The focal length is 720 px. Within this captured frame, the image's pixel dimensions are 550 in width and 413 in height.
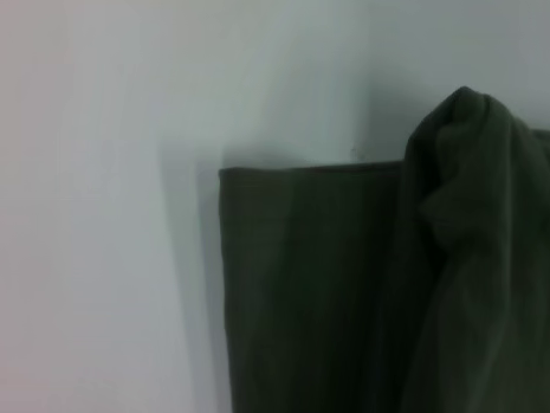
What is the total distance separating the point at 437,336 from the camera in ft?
0.61

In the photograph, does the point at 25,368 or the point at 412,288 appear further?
the point at 412,288

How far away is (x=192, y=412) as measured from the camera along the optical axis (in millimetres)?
184

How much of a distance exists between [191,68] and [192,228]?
4.3cm

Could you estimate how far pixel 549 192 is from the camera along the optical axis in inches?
8.23

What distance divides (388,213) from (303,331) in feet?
0.14

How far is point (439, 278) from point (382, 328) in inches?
0.83

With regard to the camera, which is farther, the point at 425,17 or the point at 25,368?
the point at 425,17

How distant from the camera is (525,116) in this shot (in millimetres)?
244

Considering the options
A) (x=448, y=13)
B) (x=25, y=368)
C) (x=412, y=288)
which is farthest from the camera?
(x=448, y=13)

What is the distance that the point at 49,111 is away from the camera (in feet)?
0.58

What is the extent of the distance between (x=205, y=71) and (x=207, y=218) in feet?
0.13

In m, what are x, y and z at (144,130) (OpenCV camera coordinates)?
(-0.033, -0.019, 0.186)

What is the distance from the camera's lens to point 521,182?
202 mm

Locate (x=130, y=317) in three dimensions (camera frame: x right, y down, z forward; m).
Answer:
(-0.035, 0.027, 0.179)

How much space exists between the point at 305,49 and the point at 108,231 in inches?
3.07

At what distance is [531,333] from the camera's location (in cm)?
22.0

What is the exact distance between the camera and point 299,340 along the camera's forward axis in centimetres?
19.1

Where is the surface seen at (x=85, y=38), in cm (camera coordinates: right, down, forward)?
(-4.7, -4.2, 18.2)

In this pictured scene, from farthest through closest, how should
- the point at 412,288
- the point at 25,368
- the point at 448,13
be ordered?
the point at 448,13 > the point at 412,288 > the point at 25,368

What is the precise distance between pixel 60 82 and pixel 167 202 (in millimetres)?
39

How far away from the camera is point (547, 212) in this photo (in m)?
0.21

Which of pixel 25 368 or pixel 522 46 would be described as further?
pixel 522 46
